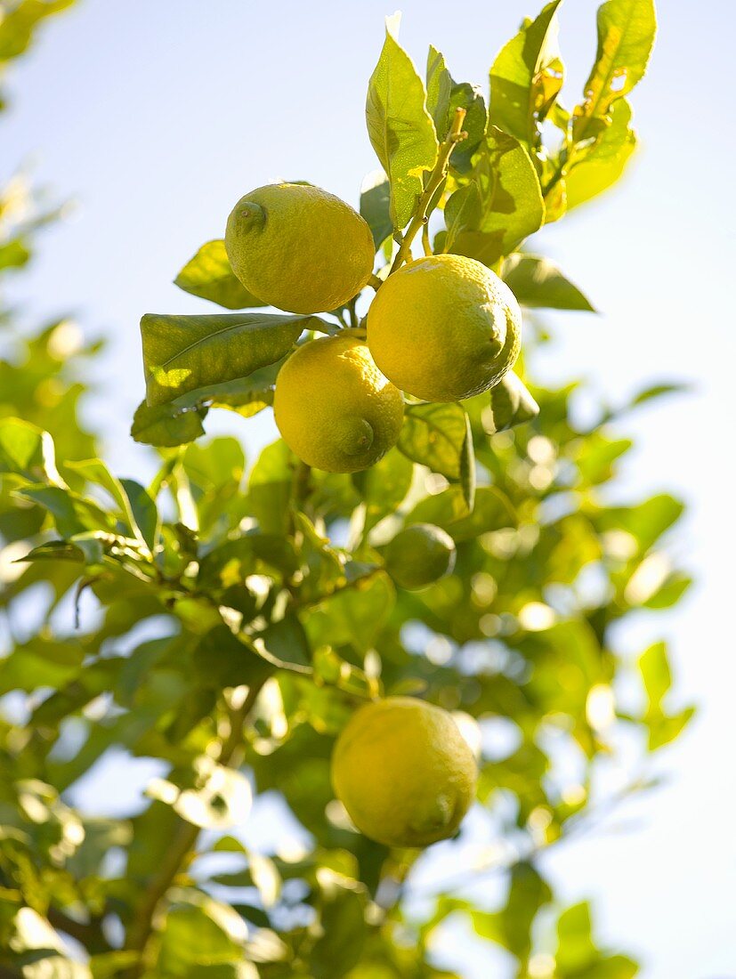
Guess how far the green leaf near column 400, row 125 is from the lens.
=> Roughly 637 mm.
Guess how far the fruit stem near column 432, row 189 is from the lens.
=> Roughly 643 mm.
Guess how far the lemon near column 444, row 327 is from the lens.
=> Roughly 602 mm.
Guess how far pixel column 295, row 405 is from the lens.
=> Roughly 655 mm.
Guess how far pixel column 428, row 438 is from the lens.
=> Roughly 739 mm.
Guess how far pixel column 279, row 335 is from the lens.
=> Roughly 652 mm.
